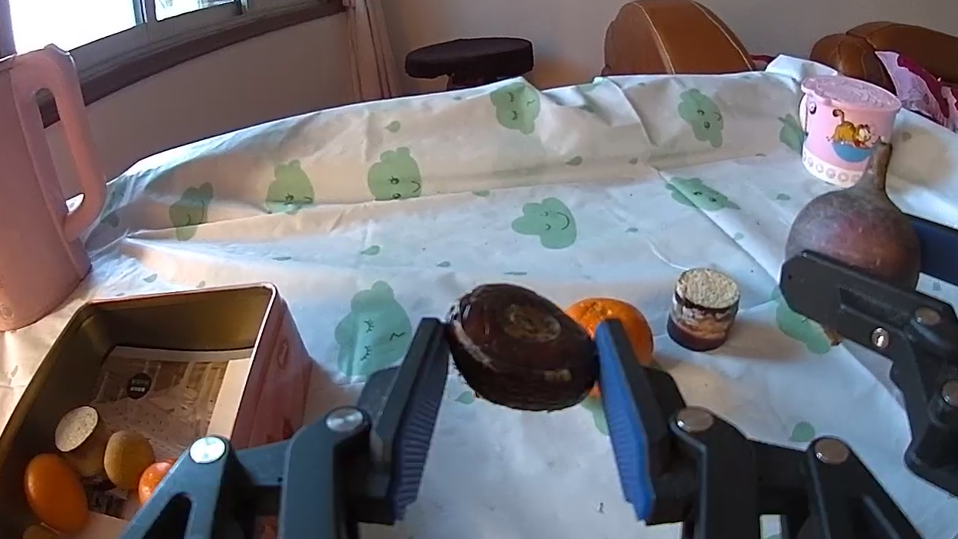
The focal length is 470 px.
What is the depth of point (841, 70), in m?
1.920
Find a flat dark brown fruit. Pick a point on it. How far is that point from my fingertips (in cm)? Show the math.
Where the fingertips would meet: at (519, 334), depth ≈ 13.1 cm
Flat dark brown fruit: at (519, 348), depth ≈ 10.8 cm
Ahead = object depth - fingertip depth = 10.8 - 13.1 = -2.3 cm
Right of the fingertips ≈ 0.0 cm
Down from the fingertips ≈ -0.2 cm
Straight-line distance = sqrt(ahead^2 + right^2 + down^2) = sqrt((-2.3)^2 + 0.0^2 + (-0.2)^2) = 2.3 cm
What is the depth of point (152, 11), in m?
0.988
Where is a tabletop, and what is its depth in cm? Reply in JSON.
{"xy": [534, 494], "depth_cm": 15.3}
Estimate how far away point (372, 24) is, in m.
2.107
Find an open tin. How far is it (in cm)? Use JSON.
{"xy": [174, 302], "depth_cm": 19.6}
